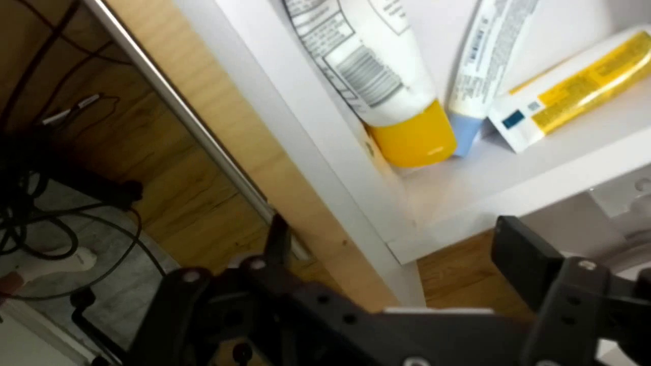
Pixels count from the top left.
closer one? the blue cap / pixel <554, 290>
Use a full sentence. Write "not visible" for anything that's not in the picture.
Of the blue cap and pixel <554, 290>, the one in front from the camera's view is pixel <554, 290>.
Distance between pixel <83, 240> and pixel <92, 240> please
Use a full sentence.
The distance of pixel <83, 240> from pixel <92, 240> is about 28 millimetres.
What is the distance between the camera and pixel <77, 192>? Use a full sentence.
In this image, the depth of pixel <77, 192> is roughly 1104 millimetres.
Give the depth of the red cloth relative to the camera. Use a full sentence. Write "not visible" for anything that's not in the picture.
not visible
